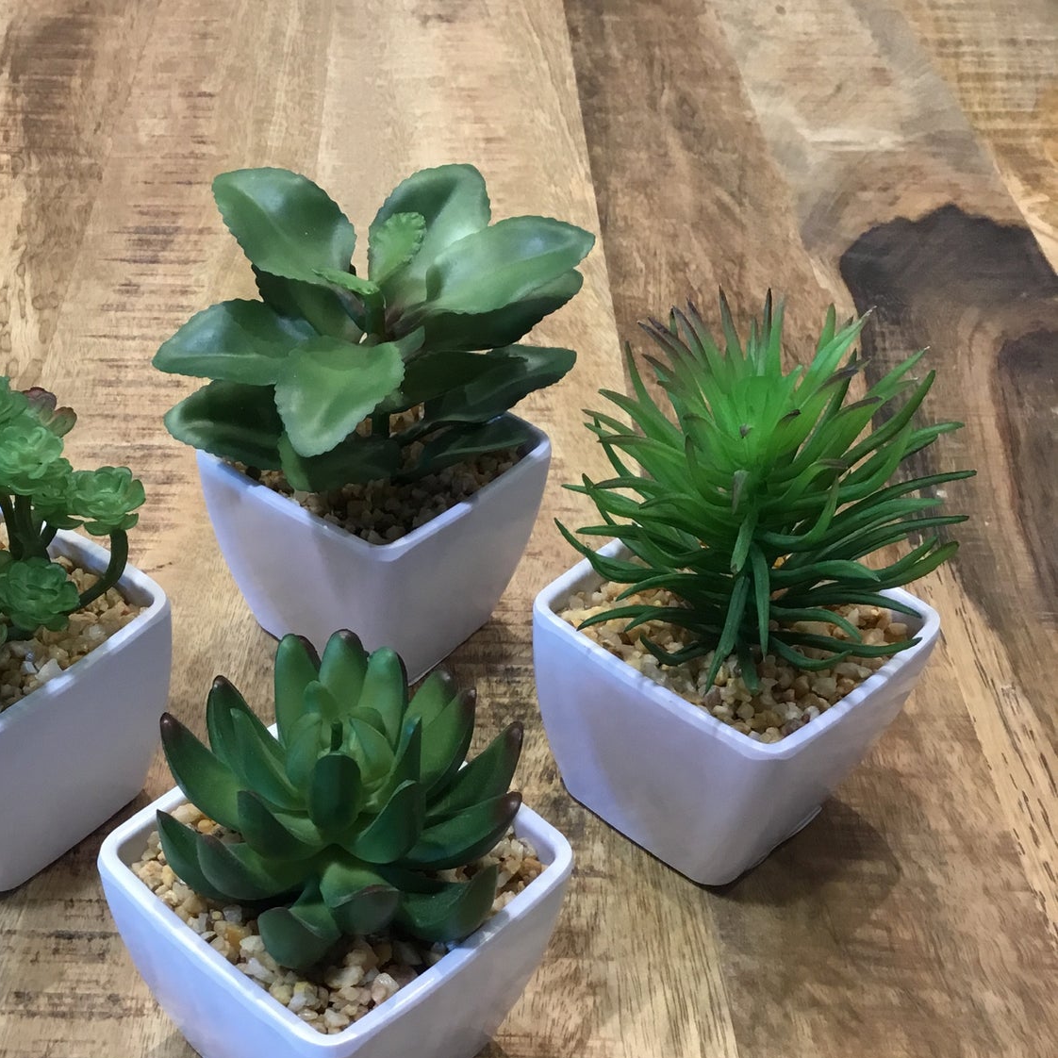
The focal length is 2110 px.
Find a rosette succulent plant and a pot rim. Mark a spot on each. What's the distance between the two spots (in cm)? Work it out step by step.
Rosette succulent plant: pixel (371, 328), depth ≈ 44.7 cm
Pot rim: pixel (277, 1011), depth ≈ 36.8 cm
Gap in the image plane ≈ 13.3 cm
Depth gap = 44.7 - 36.8 = 7.9 cm
Straight-line distance = √(gap in the image plane² + depth gap²) = √(13.3² + 7.9²) = 15.5 cm
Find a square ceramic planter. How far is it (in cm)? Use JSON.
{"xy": [375, 1043], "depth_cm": 37.2}
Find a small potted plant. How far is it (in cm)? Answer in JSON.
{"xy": [738, 591], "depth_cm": 41.4}
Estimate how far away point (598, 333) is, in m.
0.577
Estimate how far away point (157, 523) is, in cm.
52.8
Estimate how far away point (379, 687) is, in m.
0.385
